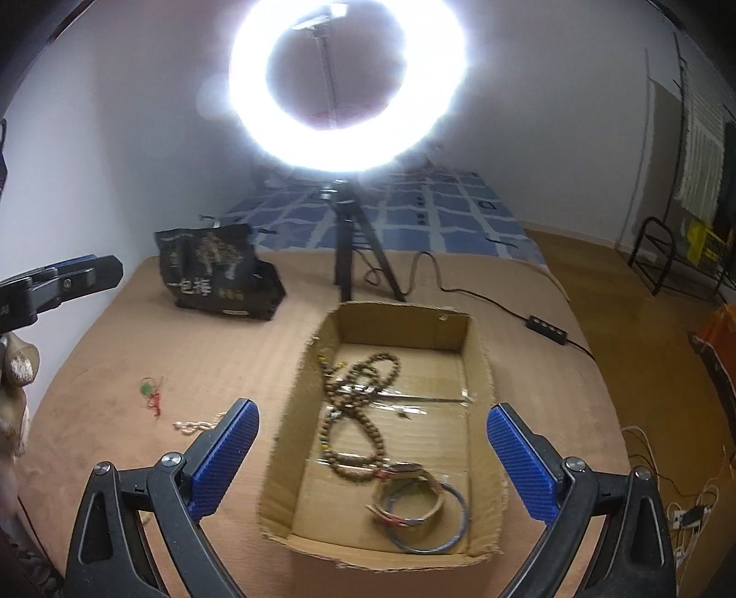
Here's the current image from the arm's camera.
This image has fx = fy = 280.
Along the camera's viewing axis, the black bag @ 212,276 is 15.3 inches out.
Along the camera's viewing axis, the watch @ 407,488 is 8.6 inches out.
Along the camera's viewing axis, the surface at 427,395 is 11.7 inches out.
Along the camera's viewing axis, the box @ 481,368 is 10.4 inches out.
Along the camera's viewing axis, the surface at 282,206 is 33.7 inches out.
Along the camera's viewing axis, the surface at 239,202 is 38.8 inches out.
